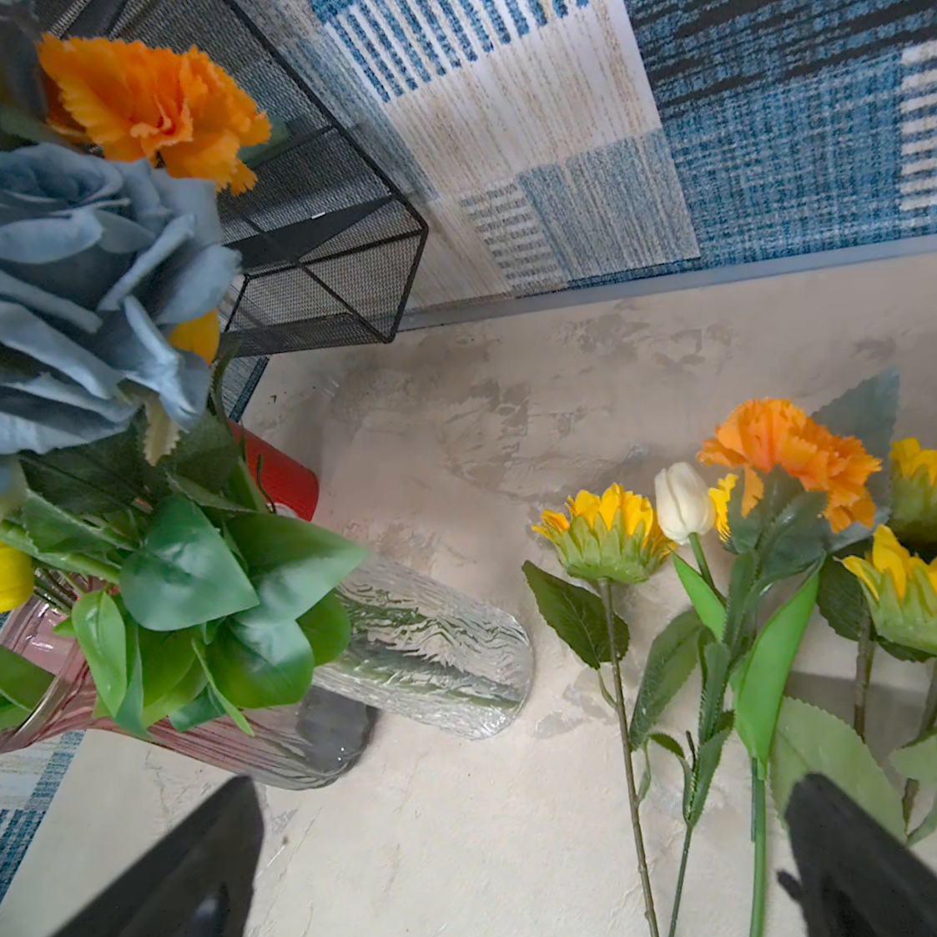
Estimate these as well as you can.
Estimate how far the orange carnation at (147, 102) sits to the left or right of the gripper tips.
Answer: Should be 12.4 cm left.
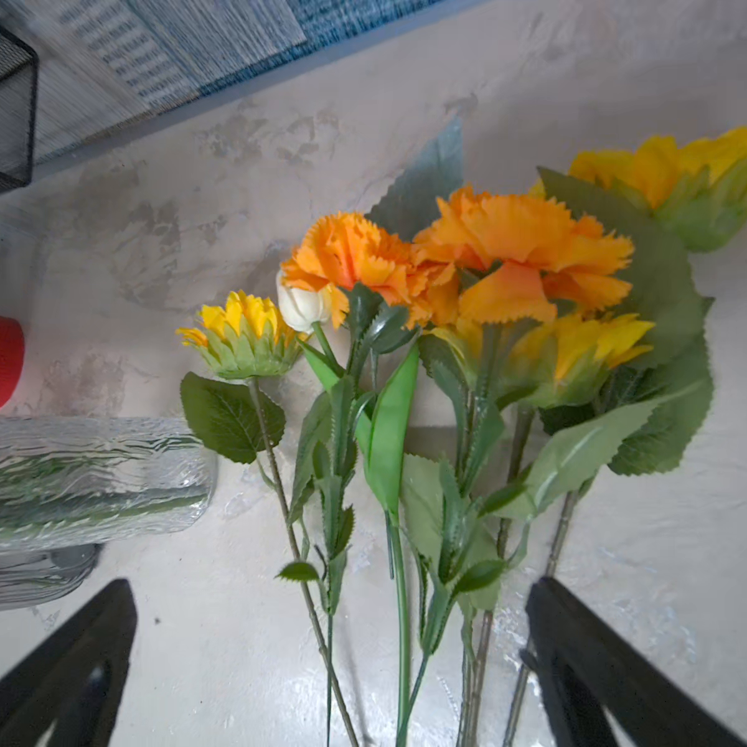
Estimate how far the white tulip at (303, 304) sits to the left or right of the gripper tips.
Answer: Should be 2.0 cm left.
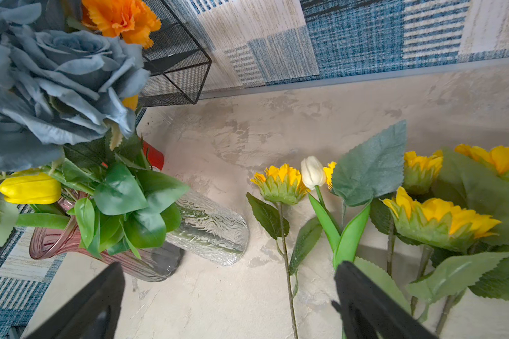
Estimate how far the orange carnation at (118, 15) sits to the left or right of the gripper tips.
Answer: Should be 9.8 cm left.
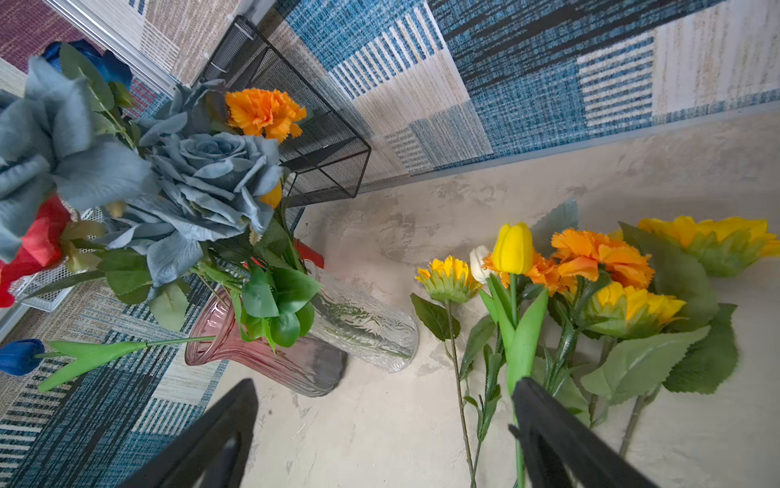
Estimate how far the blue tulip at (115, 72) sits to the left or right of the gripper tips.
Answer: Should be 29.2 cm left.
